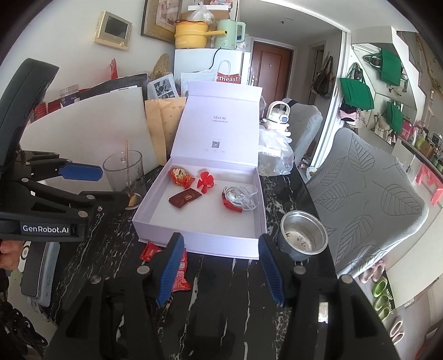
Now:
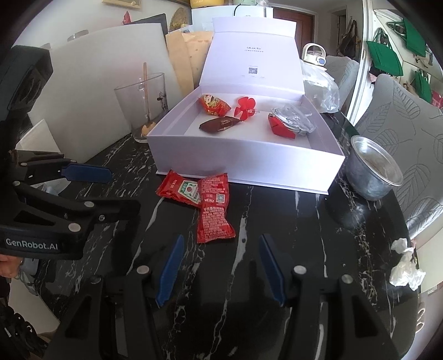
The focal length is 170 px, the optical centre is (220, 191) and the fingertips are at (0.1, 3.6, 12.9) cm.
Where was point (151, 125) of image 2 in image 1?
[133, 198]
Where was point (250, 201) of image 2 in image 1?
[201, 266]
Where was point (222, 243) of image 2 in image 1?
[182, 292]
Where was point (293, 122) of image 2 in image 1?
[239, 202]
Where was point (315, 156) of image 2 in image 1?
[244, 241]
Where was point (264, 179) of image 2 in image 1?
[211, 251]
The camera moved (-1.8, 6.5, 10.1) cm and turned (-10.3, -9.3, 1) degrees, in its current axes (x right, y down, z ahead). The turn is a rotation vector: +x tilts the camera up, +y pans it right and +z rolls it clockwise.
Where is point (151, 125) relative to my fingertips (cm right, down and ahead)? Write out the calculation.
In image 1: (133, 198)
Lens distortion: too large to triangulate
Depth ≈ 24.7 cm
Right of the camera ≈ -11.2 cm
Down from the camera ≈ -10.8 cm
Offset = (right, down, depth) − fingertips = (-11.2, -10.8, 24.7) − (0.1, 3.6, 12.9) = (-11.3, -14.4, 11.8) cm
Would closing now pinch that exact spot? no
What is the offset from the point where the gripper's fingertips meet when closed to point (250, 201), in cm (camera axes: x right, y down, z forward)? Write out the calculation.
In image 1: (201, 266)
Lens distortion: too large to triangulate
Depth ≈ 18.3 cm
Right of the camera = (x − centre x) × depth / focal length = (250 − 220) × 18.3 / 170 = 3.2 cm
Down from the camera = (y − centre y) × depth / focal length = (201 − 191) × 18.3 / 170 = 1.1 cm
Offset = (right, down, depth) − fingertips = (3.2, 1.1, 18.3) − (0.1, 3.6, 12.9) = (3.1, -2.5, 5.4) cm
Would closing now pinch that exact spot? no
